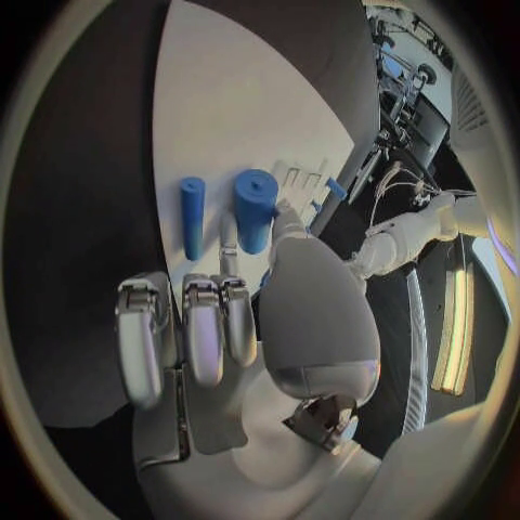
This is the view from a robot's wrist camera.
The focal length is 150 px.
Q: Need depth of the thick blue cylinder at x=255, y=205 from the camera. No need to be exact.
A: It's 10 centimetres away.
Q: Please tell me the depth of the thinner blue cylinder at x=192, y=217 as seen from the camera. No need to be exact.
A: Its depth is about 8 centimetres.
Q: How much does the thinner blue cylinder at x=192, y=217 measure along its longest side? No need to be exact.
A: around 5 centimetres
